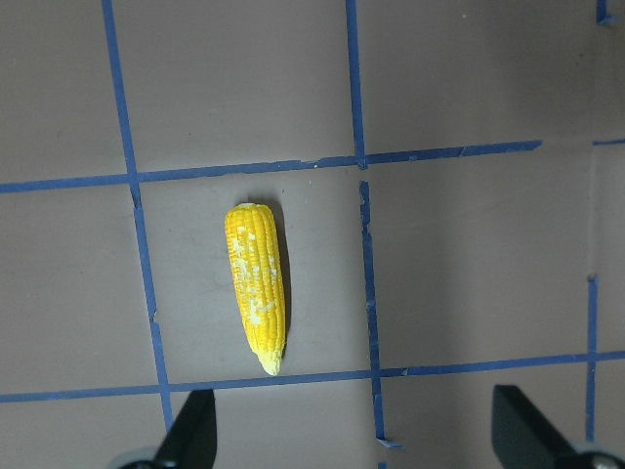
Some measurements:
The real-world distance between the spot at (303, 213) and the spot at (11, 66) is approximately 0.328 metres.
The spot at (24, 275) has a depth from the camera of 0.493 metres.
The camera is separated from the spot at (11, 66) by 0.453 metres.
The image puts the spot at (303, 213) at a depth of 0.478 metres.
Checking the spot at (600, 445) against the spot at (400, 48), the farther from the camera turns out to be the spot at (600, 445).
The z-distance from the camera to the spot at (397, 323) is 0.499 metres.
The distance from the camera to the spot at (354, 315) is 0.498 metres.
